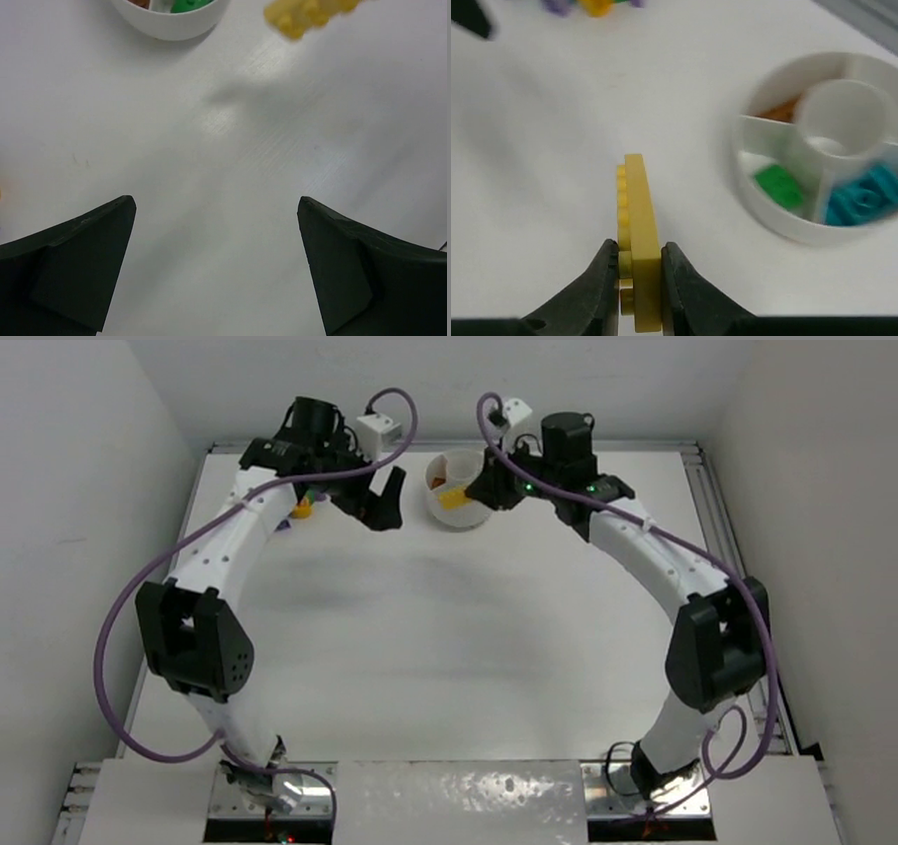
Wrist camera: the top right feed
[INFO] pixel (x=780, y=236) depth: 37.5 centimeters
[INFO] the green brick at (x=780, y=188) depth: 34.5 centimeters
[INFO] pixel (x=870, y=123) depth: 30.4 centimeters
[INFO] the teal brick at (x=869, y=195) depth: 31.1 centimeters
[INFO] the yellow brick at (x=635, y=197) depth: 15.7 centimeters
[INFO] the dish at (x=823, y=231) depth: 29.3 centimeters
